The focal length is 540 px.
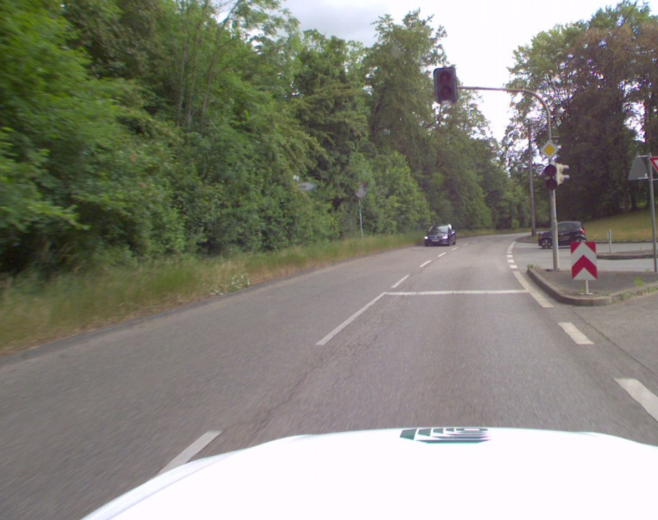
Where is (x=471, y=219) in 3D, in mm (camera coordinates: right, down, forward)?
(18668, -5125, 67061)

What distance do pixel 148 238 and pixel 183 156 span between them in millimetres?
3848

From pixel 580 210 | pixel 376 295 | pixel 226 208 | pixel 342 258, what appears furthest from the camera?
pixel 580 210

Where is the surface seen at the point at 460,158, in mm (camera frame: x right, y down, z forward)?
(15542, -11687, 60375)

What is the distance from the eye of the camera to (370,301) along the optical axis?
1138cm

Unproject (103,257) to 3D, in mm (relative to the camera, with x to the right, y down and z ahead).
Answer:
(-3933, -92, 10874)

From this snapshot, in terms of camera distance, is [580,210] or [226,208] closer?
[226,208]

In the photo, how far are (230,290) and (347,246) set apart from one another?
11.7 meters

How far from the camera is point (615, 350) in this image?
6.10m

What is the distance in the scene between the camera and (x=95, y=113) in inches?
379

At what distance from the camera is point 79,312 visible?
8554mm

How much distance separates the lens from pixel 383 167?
38.4 metres

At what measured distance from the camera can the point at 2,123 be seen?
376 inches

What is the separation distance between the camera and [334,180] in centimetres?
2664

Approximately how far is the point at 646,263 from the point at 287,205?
12690mm

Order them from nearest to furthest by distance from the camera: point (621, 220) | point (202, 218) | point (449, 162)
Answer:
point (202, 218) → point (621, 220) → point (449, 162)

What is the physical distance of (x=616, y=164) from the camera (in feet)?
135

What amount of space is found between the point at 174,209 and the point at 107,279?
8.15 feet

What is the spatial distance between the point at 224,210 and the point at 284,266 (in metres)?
2.62

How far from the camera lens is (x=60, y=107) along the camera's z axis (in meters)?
9.65

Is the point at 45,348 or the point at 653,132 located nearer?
the point at 45,348

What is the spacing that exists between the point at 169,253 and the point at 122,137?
3.15 m

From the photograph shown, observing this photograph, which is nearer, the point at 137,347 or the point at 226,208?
the point at 137,347
